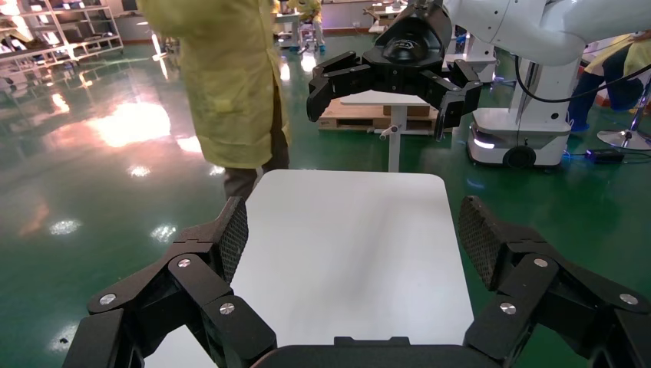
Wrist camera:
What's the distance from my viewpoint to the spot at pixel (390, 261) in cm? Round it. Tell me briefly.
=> 67 centimetres from the camera.
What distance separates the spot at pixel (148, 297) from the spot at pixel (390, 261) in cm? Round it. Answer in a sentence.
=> It's about 61 centimetres.
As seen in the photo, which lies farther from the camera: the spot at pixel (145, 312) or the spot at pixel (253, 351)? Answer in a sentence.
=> I'd go with the spot at pixel (145, 312).
